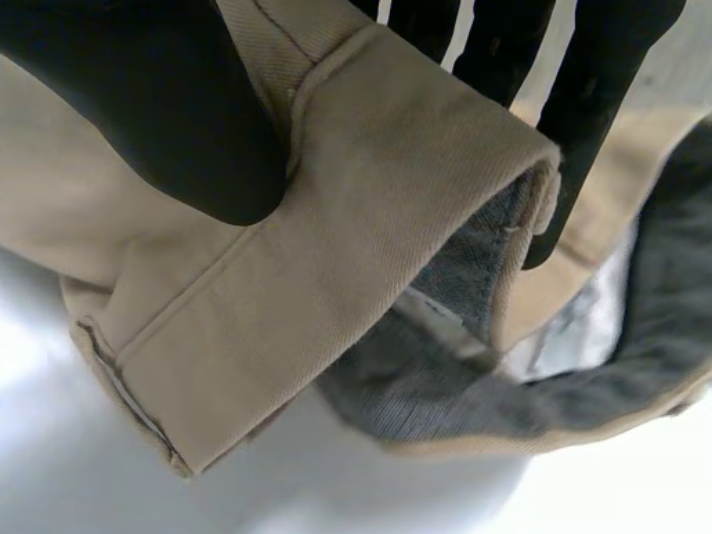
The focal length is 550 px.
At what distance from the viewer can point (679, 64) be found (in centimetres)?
51.0

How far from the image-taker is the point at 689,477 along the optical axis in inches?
17.10

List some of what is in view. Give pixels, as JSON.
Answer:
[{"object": "tan band", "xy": [328, 227]}]

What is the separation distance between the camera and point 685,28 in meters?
0.503

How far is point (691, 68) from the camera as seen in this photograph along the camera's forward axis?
505 millimetres

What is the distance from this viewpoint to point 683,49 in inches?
19.95
